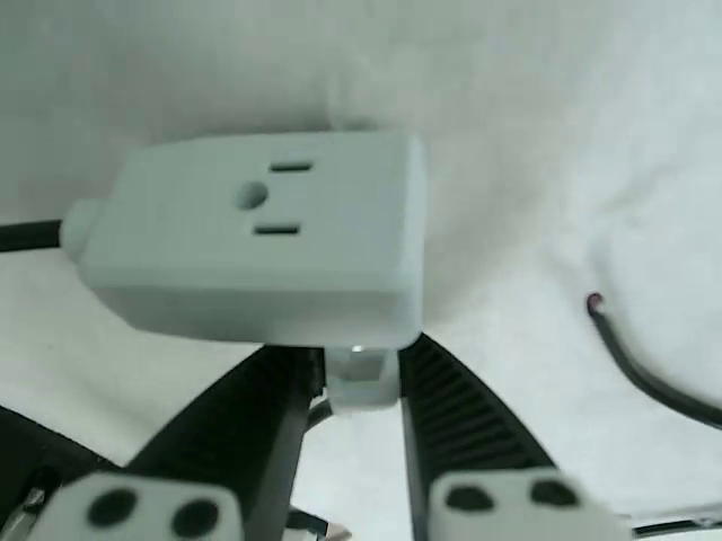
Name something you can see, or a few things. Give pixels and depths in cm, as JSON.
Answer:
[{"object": "small white plug", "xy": [361, 383], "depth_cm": 12.0}, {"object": "outlet socket", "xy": [254, 231], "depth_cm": 7.9}]

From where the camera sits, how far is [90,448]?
234 mm

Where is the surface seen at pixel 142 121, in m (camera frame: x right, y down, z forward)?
(-0.041, -0.027, 0.099)

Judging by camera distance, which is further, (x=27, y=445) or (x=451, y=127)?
(x=27, y=445)

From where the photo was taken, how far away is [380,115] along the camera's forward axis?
9.0 centimetres

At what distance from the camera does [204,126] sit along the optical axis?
0.098 metres

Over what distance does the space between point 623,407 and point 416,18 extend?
121 mm

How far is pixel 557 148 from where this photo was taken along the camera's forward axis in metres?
0.090

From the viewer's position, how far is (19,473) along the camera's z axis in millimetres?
223

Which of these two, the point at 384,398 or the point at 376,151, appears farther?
the point at 384,398

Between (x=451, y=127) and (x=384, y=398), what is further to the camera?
(x=384, y=398)

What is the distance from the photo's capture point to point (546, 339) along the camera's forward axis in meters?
0.128

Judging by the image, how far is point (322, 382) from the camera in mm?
124

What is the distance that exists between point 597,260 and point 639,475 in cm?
10.7

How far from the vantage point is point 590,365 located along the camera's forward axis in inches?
5.22

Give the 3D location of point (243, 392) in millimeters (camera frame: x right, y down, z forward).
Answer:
(-23, 26, 103)

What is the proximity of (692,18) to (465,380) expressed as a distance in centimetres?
7.2

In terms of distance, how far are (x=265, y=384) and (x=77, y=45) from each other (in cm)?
7.2
